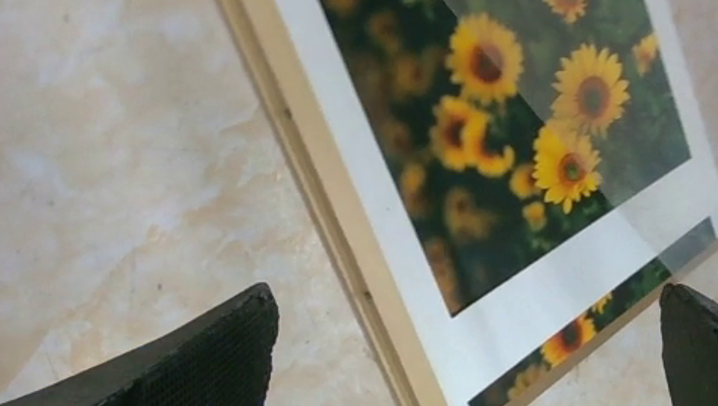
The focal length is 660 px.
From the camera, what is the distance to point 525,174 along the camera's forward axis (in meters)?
0.409

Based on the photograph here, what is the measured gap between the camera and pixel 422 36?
0.381 metres

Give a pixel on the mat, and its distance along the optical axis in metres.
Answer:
(566, 341), 0.419 metres

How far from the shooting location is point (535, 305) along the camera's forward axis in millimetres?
409

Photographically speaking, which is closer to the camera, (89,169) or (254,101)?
(89,169)

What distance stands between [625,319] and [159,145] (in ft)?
1.068

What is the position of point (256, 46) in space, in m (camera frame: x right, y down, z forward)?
(-0.050, -0.079, 0.342)

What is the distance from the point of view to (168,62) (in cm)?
32.4

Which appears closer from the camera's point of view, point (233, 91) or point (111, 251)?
point (111, 251)

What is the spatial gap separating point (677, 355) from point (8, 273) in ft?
0.879

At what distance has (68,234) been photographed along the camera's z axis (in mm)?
304

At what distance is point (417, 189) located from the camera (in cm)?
37.6

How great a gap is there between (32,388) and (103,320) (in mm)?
37

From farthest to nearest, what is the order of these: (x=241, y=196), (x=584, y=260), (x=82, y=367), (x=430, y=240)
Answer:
(x=584, y=260), (x=430, y=240), (x=241, y=196), (x=82, y=367)

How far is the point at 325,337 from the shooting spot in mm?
351

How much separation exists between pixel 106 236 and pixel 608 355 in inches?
12.83

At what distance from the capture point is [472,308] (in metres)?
0.388

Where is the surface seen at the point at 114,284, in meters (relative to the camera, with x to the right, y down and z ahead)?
(-0.107, 0.037, 0.311)
